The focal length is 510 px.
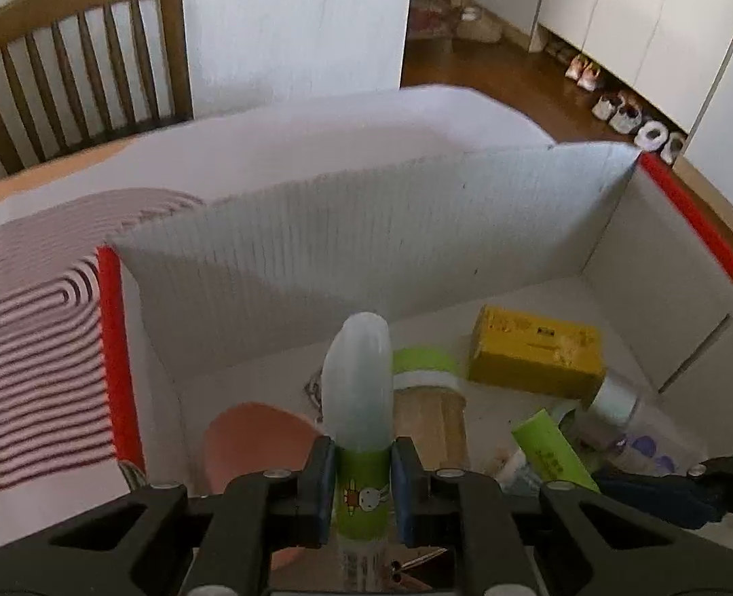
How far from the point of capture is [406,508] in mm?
96

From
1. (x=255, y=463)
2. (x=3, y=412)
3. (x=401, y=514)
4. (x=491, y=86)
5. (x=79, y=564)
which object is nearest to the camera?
(x=79, y=564)

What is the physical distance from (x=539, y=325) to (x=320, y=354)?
12.1 centimetres

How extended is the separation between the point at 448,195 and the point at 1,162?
1.100 metres

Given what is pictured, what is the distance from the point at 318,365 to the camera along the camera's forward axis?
275 millimetres

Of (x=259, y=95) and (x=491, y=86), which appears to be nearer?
(x=259, y=95)

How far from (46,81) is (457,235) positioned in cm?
96.5

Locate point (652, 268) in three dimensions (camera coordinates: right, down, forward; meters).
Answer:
(0.167, -0.019, 0.264)

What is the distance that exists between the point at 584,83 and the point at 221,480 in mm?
2405

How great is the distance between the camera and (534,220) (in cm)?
27.2

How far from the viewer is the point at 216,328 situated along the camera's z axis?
9.57 inches

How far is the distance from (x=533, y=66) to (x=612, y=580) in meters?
2.629

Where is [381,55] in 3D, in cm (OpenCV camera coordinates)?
(3.7, -60.9, 117.3)

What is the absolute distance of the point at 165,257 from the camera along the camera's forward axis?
0.652ft

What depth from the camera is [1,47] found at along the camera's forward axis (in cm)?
66.9

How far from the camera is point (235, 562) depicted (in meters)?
0.067

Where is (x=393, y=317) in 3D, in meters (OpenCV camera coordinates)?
(0.016, 0.011, 0.292)

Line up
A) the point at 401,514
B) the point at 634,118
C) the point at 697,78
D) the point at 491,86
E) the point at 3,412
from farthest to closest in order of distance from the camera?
the point at 491,86 > the point at 634,118 > the point at 697,78 > the point at 3,412 > the point at 401,514

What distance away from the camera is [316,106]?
432 mm

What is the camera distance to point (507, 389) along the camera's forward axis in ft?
0.897

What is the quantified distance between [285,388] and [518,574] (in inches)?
8.41

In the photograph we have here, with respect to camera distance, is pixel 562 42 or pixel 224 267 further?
pixel 562 42

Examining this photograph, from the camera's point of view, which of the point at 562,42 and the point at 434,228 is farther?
the point at 562,42
